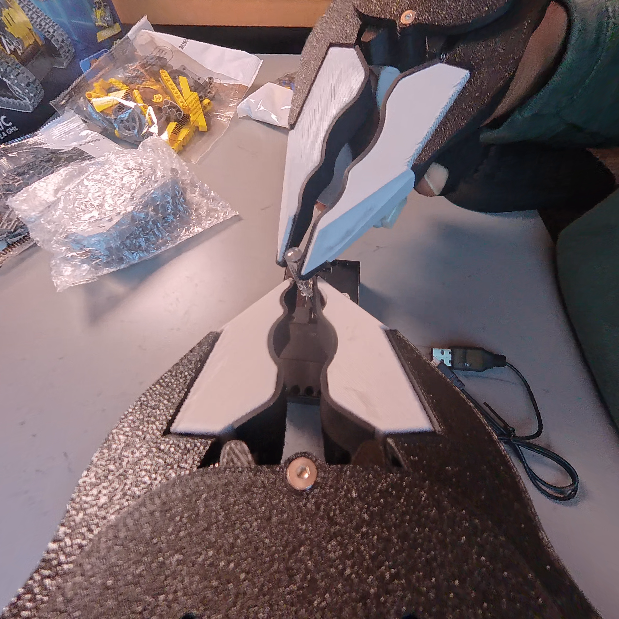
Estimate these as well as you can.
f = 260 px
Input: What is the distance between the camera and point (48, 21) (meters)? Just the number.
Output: 0.313
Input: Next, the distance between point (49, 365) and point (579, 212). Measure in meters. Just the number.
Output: 0.471
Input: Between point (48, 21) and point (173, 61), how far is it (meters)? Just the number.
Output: 0.142
